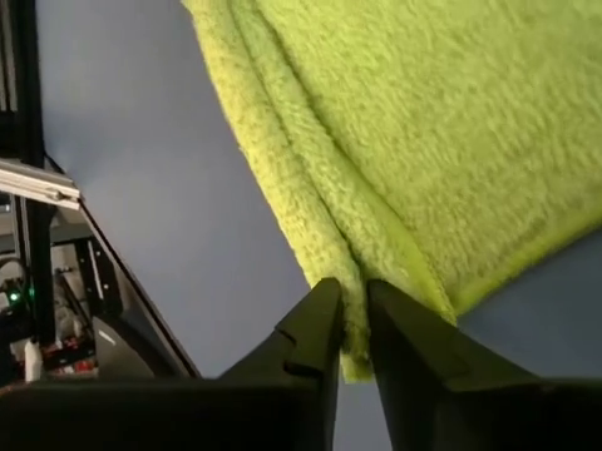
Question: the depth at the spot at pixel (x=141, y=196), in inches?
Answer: 8.1 in.

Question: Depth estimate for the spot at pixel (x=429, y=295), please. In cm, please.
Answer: 9.9 cm.

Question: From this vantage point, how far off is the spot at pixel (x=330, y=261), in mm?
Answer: 109 mm.

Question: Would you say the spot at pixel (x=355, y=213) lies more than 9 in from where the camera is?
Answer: Nope.

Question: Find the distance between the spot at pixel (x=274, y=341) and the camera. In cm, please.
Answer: 7.0 cm.

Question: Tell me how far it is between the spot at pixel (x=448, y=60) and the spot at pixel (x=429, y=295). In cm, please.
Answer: 5.5 cm.

